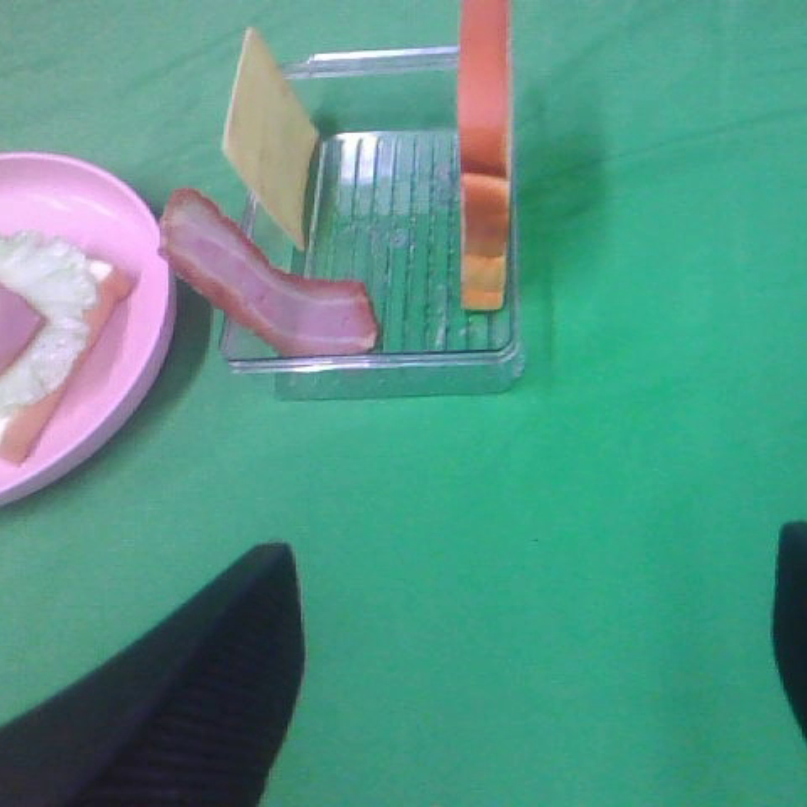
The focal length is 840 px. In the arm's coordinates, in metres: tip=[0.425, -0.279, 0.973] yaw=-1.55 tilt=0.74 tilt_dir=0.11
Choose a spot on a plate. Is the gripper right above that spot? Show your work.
Plate: pixel (56, 194)
Spot straight below the gripper: (558, 662)
Offset right in the picture ≈ -0.271 m
Offset up in the picture ≈ 0.245 m
Picture right, in the arm's axes = (cos(yaw), sin(yaw)) = (cos(-1.55), sin(-1.55)) = (0.021, -1.000)
Picture up, in the arm's axes = (-sin(yaw), cos(yaw)) = (1.000, 0.021)
Move = offset right × picture right + offset up × picture up = -0.271 × (0.021, -1.000) + 0.245 × (1.000, 0.021) = (0.239, 0.276) m
Goal = tip + move = (0.425, -0.279) + (0.239, 0.276) = (0.664, -0.003) m
Length of the move = √(0.239² + 0.276²) = 0.365 m
Lined up (within 0.02 m)? 0.365 ≥ 0.02, so no
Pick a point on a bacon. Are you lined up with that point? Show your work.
Bacon: pixel (301, 315)
Spot straight below the gripper: (558, 662)
Offset right in the picture ≈ -0.121 m
Offset up in the picture ≈ 0.158 m
Picture right, in the arm's axes = (cos(yaw), sin(yaw)) = (cos(-1.55), sin(-1.55)) = (0.021, -1.000)
Picture up, in the arm's axes = (-sin(yaw), cos(yaw)) = (1.000, 0.021)
Move = offset right × picture right + offset up × picture up = -0.121 × (0.021, -1.000) + 0.158 × (1.000, 0.021) = (0.155, 0.124) m
Goal = tip + move = (0.425, -0.279) + (0.155, 0.124) = (0.580, -0.155) m
Length of the move = √(0.155² + 0.124²) = 0.198 m
Lined up (within 0.02 m)? 0.198 ≥ 0.02, so no
